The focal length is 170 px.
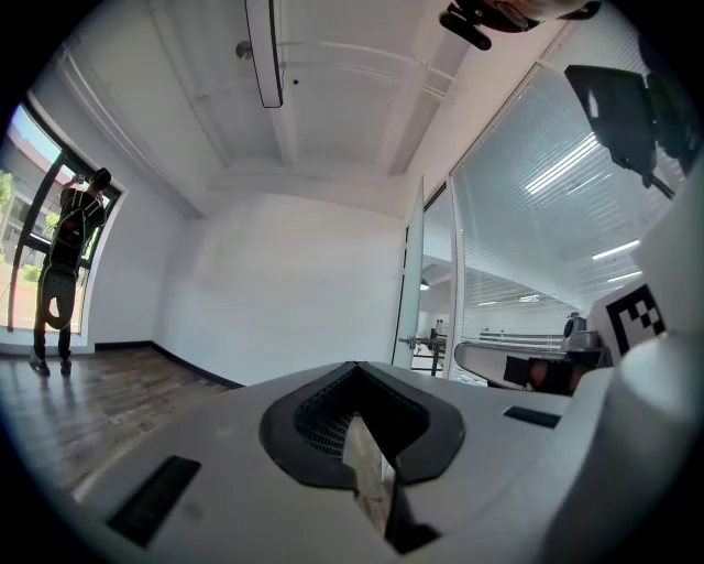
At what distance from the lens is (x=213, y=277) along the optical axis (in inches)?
64.54

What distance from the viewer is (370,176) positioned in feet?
7.473

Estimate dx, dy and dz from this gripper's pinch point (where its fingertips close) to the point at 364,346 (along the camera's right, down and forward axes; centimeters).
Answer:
(11.2, 64.9, 159.0)

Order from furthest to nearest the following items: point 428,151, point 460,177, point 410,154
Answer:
point 410,154
point 428,151
point 460,177

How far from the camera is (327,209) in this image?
1.959 meters

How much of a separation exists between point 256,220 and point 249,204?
311 millimetres

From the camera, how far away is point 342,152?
210.3cm

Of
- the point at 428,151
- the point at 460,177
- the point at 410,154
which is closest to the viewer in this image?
the point at 460,177

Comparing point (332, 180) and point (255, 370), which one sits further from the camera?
point (332, 180)

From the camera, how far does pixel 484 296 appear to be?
677mm

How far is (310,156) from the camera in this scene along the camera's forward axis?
2.193 m

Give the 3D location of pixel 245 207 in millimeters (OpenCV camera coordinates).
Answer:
(-1403, -954, 1847)

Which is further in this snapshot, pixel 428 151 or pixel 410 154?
pixel 410 154

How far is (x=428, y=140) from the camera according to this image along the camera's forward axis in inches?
59.56

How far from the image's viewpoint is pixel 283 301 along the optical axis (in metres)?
1.693

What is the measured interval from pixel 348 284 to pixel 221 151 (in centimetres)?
284.9

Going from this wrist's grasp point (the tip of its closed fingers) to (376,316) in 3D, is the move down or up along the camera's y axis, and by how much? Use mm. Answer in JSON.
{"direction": "down", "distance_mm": 340}

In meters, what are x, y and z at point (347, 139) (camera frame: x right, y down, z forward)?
(-0.088, -1.951, 1.886)

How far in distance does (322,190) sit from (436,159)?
149.2 cm

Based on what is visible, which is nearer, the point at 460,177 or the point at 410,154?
the point at 460,177

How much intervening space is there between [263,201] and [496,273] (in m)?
2.439

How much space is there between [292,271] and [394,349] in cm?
141.1

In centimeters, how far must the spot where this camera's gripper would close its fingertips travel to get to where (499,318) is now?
76.8

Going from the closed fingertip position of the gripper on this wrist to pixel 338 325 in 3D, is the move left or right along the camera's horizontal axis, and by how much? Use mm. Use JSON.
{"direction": "left", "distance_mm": 168}

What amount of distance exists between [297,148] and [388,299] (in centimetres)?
248.0

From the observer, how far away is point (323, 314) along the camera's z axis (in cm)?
171.9

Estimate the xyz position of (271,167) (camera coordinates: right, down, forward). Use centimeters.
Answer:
(-126.4, -173.4, 211.6)
